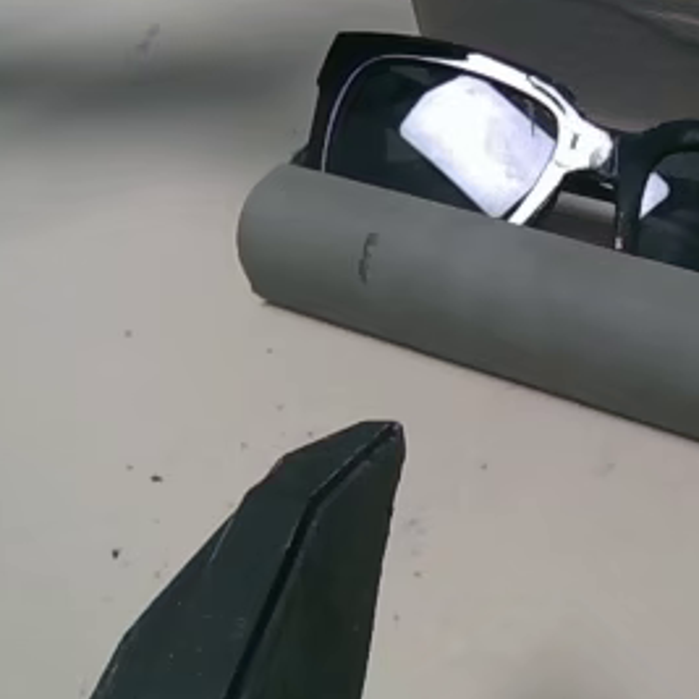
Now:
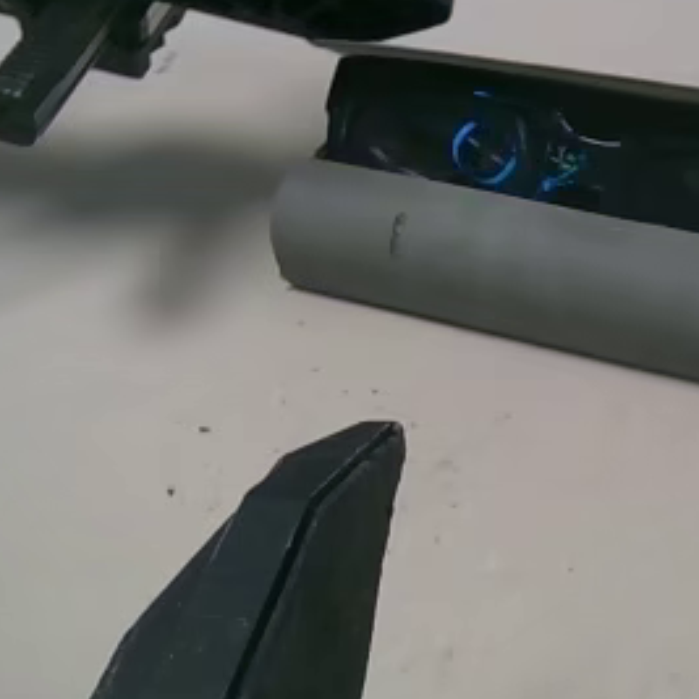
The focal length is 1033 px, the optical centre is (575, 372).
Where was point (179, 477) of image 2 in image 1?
[126, 534]
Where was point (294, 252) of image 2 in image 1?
[262, 265]
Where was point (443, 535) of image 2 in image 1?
[401, 613]
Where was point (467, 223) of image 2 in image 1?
[442, 245]
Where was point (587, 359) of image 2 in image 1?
[575, 397]
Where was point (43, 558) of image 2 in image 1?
out of view
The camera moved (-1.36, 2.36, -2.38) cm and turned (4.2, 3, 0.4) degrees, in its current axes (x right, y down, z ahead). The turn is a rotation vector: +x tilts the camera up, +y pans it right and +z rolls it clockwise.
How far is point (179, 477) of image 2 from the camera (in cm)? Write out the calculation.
In image 1: (126, 534)
Lens distortion: small
Corrected for the turn = (126, 534) rotated by (-4.2, -3, -0.4) degrees = (54, 621)
Disparity in y = 621 − 477 = 144 px
Pixels from centre = 621 − 372 = 249 px
Depth = (focal length × move down − pixels from centre × move ahead) / disparity = (1033 × 2.36 − 249 × (-2.38)) / 144 = (2437.88 − (-592.62)) / 144 = 3030.5 / 144 = 21.0 cm
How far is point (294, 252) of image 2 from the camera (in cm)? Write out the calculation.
In image 1: (262, 265)
Lens distortion: small
Corrected for the turn = (262, 265) rotated by (-4.2, -3, -0.4) degrees = (203, 342)
Disparity in x = 203 − 294 = -91 px
Pixels from centre = 203 − 575 = -372 px
Depth = (focal length × move right − pixels from centre × move ahead) / disparity = (1033 × (-1.36) − (-372) × (-2.38)) / (-91) = (-1404.88 − 885.36) / (-91) = -2290.24 / (-91) = 25.2 cm
